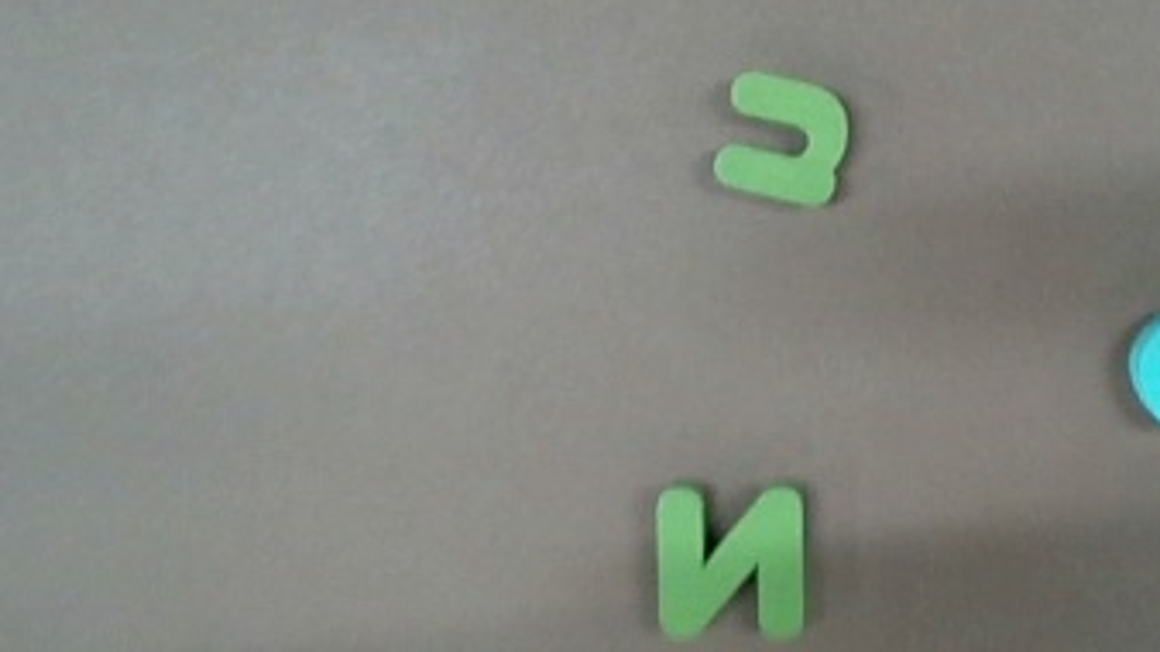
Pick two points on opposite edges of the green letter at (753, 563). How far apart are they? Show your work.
Actual size ≈ 3.0 cm
Edge pixels: (661, 566), (805, 562)
Size in pixels = sqrt((805 - 661)^2 + (566 - 562)^2) = 144 px
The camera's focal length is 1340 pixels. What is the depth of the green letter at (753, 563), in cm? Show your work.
Depth = focal length * actual size / size in pixels = 1340 * 3.0 / 144 = 27.9 cm
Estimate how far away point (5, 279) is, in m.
0.277
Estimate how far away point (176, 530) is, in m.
0.282
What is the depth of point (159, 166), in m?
0.274
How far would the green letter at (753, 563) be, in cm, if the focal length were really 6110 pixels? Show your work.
Depth = focal length * actual size / size in pixels = 6110 * 3.0 / 144 = 127.3 cm
